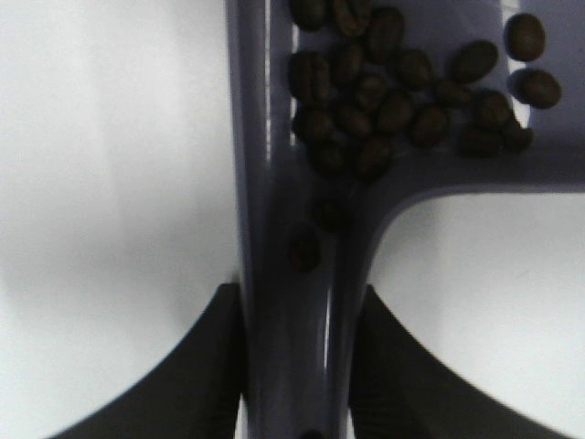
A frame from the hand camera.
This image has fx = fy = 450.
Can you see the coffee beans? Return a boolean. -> true
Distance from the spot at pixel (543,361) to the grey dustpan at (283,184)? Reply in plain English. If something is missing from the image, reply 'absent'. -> approx 10 cm
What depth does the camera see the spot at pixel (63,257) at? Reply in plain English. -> About 13 cm from the camera.
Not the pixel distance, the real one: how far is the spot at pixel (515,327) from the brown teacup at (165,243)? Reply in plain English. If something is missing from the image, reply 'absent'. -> absent
